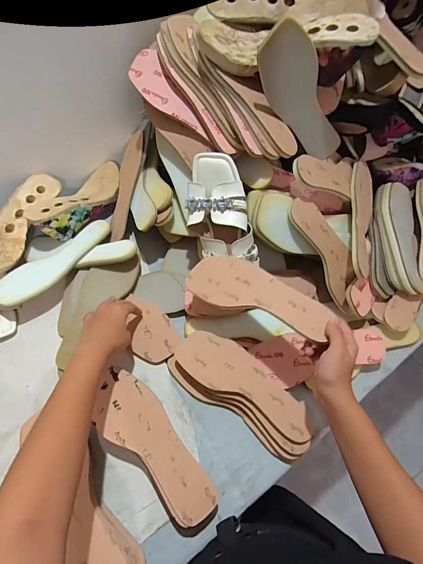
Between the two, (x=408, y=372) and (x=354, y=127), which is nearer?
(x=354, y=127)

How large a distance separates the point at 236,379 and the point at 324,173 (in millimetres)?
370

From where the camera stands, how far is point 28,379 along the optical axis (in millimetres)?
551

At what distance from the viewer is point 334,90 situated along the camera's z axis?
0.544 meters

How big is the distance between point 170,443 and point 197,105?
1.710ft

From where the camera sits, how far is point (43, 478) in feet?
0.966

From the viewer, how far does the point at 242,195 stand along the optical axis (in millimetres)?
542

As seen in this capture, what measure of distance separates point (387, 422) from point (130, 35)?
1467 mm

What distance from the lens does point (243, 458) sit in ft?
1.676

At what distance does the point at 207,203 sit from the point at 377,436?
0.395m

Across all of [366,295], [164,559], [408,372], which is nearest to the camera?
[164,559]

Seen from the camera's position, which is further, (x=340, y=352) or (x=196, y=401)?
(x=196, y=401)

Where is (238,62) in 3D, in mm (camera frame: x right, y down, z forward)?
(39, -317, 471)

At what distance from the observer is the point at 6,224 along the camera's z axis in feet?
2.035

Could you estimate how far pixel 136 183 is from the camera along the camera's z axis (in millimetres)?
659

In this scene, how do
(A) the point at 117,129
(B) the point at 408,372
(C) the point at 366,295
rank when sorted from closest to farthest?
1. (C) the point at 366,295
2. (A) the point at 117,129
3. (B) the point at 408,372

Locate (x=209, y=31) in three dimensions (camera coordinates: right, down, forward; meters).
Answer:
(-0.003, -0.359, 0.469)

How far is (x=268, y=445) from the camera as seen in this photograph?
511mm

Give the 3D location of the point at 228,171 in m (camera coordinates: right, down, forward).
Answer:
(0.028, -0.180, 0.533)

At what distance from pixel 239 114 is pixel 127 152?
0.304m

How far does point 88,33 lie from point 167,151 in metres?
0.236

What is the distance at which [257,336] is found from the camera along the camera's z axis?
0.591 meters

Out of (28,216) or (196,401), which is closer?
(196,401)
